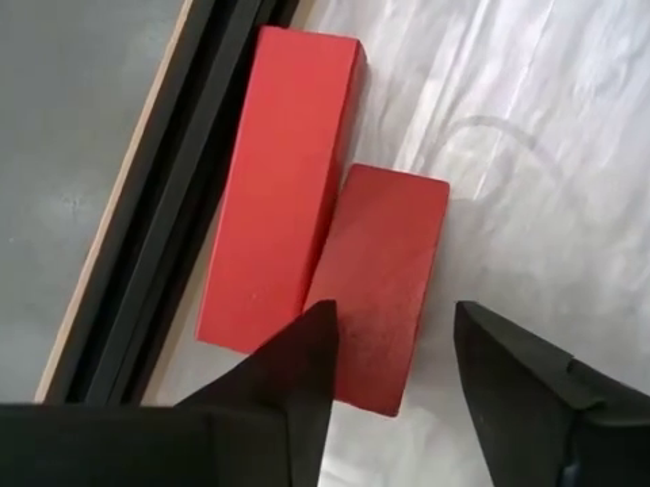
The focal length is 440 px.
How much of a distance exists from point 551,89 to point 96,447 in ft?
0.411

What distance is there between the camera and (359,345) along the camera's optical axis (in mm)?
105

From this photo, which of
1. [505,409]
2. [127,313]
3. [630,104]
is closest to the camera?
[505,409]

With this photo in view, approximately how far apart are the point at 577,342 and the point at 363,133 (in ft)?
0.269

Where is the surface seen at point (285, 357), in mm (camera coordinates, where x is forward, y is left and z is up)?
(75, 7, -19)

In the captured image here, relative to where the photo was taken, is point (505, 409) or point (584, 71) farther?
point (584, 71)

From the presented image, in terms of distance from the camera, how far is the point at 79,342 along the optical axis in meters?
0.130

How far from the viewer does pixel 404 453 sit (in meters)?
0.125

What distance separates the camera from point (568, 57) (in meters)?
0.113

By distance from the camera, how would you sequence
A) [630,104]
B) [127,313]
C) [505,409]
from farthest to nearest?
1. [127,313]
2. [630,104]
3. [505,409]

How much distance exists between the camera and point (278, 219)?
0.112m

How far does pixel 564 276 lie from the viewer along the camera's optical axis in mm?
115

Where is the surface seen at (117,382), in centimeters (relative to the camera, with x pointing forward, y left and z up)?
(13.7, 6.4, -4.3)

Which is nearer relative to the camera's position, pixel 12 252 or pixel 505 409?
pixel 505 409

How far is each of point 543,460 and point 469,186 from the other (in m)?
0.075

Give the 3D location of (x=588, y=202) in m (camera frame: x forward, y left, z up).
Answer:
(0.113, -0.070, 0.011)

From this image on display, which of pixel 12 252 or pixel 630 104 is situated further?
pixel 12 252

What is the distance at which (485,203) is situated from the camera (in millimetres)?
119

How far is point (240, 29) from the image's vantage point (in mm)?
121

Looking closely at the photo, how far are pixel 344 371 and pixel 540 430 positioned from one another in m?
0.049

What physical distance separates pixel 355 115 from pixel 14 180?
114 millimetres

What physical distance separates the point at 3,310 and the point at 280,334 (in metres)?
0.116

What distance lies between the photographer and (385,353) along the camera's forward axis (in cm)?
10.4
